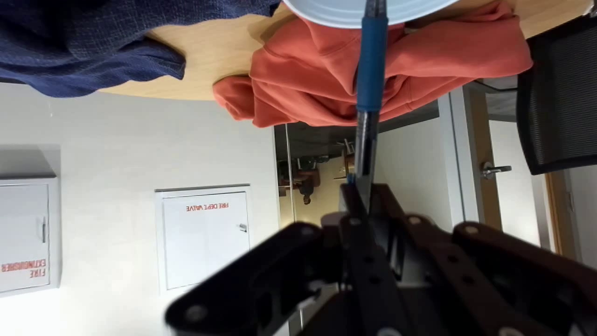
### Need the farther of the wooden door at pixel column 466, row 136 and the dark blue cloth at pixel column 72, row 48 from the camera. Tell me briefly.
The wooden door is further.

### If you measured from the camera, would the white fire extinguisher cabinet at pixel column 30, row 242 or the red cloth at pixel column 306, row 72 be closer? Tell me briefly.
The red cloth is closer to the camera.

